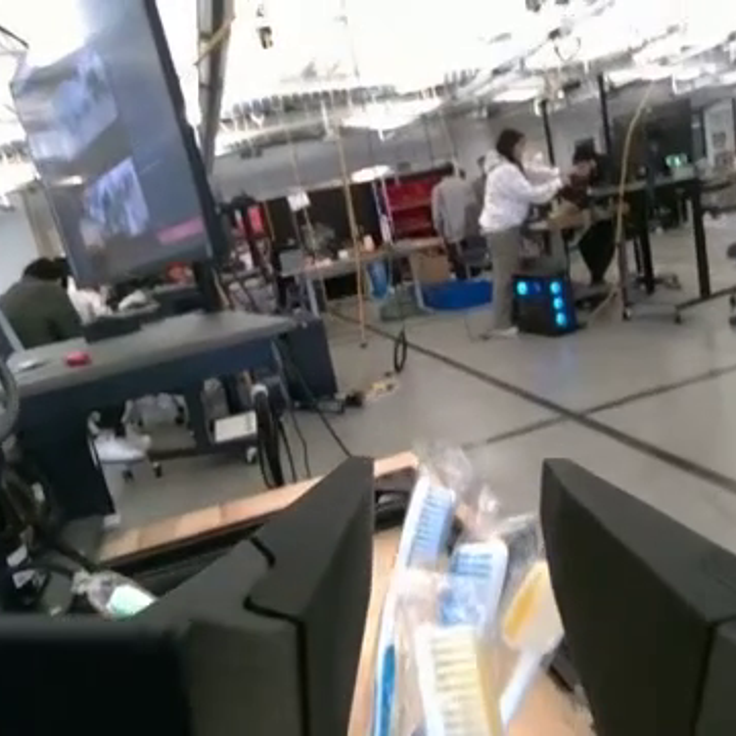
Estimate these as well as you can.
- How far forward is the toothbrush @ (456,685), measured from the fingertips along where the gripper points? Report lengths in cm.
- Approx. 2.5 cm.
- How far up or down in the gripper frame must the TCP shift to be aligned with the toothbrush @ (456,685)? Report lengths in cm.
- Down by 7.0 cm.
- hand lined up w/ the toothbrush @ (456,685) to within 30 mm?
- no
